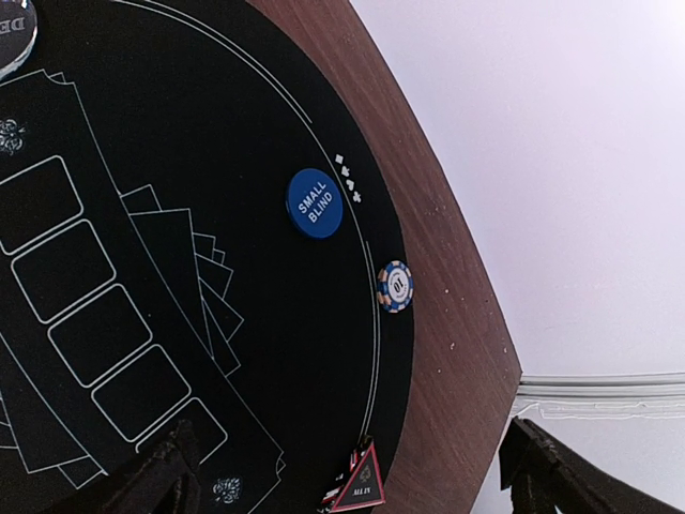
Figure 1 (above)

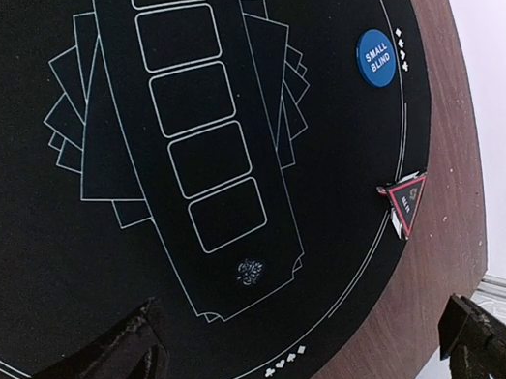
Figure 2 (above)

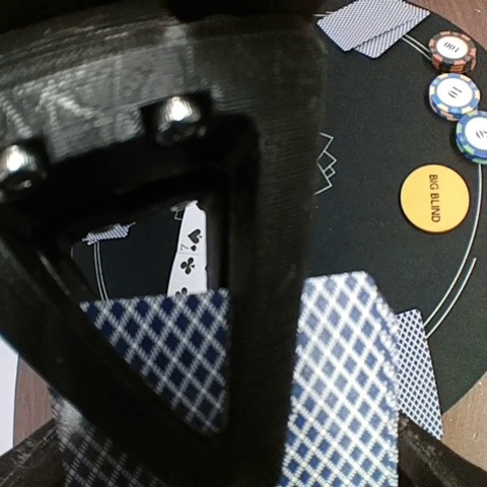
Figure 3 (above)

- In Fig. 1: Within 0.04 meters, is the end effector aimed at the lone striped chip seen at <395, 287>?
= no
